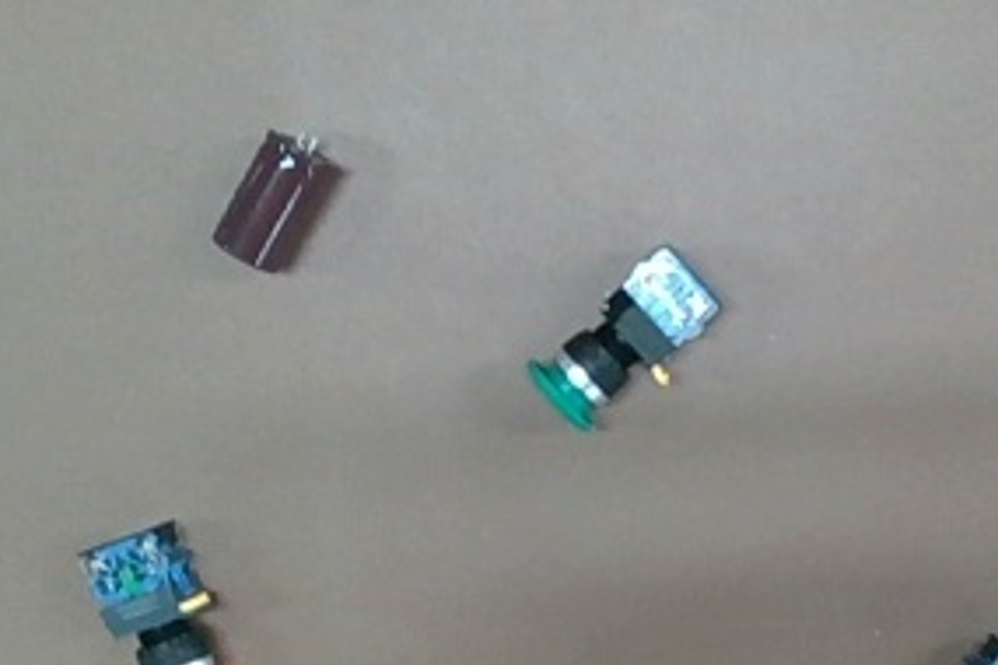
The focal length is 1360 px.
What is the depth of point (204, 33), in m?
0.554
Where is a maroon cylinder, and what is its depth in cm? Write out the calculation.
Position in the image: (288, 180)
Opposite edges: (246, 260), (314, 137)
Span in pixels = sqrt((314 - 246)^2 + (260 - 137)^2) = 141 px
Actual span: about 5.6 cm
Depth = focal length * actual span / span in pixels = 1360 * 5.6 / 141 = 54.0 cm
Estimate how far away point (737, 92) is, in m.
0.554
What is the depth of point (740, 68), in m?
0.553
